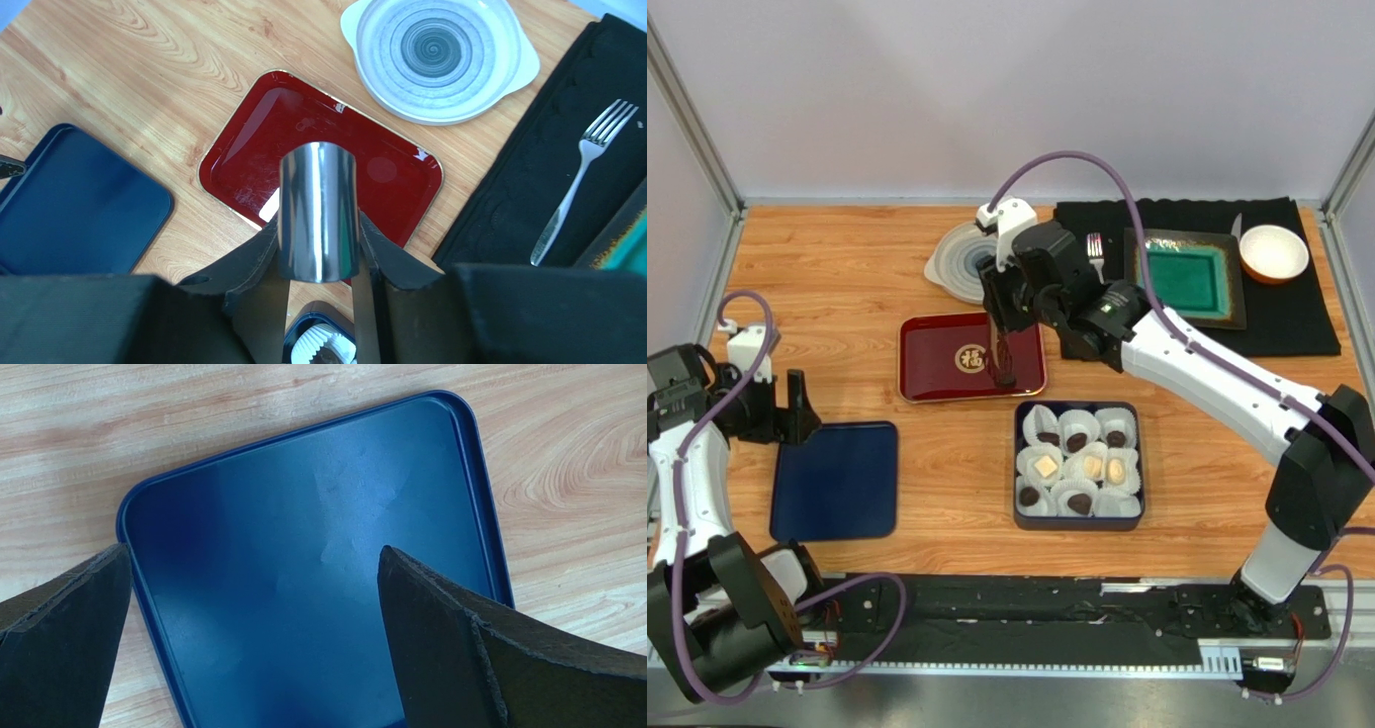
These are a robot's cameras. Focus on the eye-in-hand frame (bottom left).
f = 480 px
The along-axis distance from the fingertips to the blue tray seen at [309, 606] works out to 3.7 centimeters.
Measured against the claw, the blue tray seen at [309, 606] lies right.
